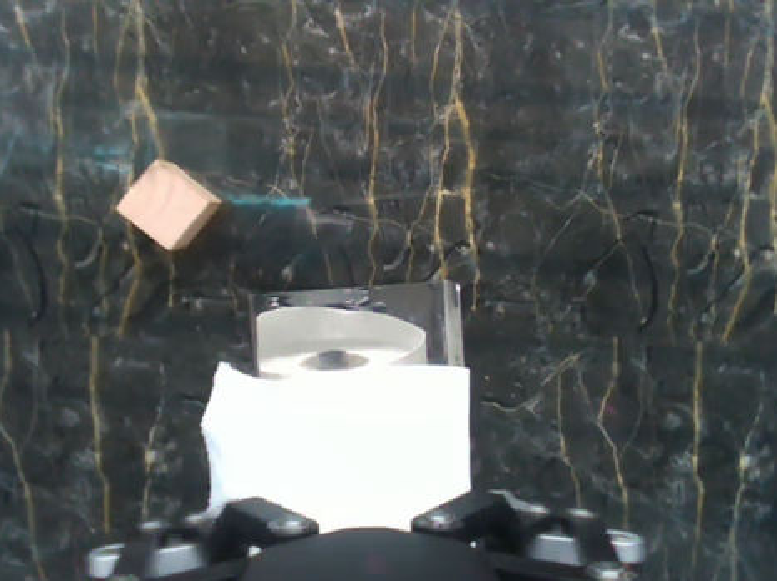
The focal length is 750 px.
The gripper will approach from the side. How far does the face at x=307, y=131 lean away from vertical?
Approximately 90°.
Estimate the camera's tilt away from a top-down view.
Approximately 6°.
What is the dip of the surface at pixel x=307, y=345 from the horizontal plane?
Approximately 4°.
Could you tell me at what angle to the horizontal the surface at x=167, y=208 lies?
Approximately 3°.
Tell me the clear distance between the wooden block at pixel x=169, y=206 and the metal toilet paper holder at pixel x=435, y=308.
Approximately 3.9 centimeters.
